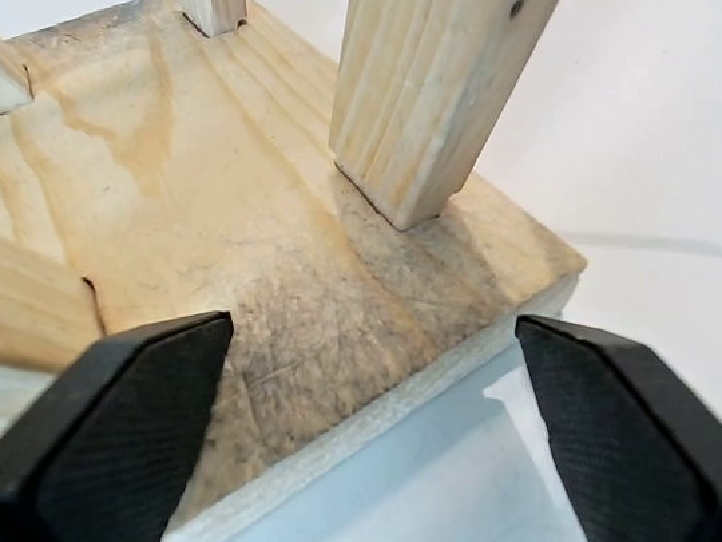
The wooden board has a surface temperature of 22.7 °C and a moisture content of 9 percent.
**Question:** Who's closer to the camera, pixel (344, 175) or pixel (455, 135)?
**Answer:** Pixel (455, 135)

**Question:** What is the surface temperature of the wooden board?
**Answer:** The board's surface temperature is 22.7 °C.

**Question:** What's the camera depth reading for the leg at (443, 67)?
**Answer:** 9.1 cm

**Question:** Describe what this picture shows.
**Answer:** Two gripper fingers reach toward a pale, stained wooden board with square posts standing on it, set against a white surface.

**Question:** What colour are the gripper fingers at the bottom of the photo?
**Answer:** Black

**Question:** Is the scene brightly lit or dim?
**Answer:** Brightly lit

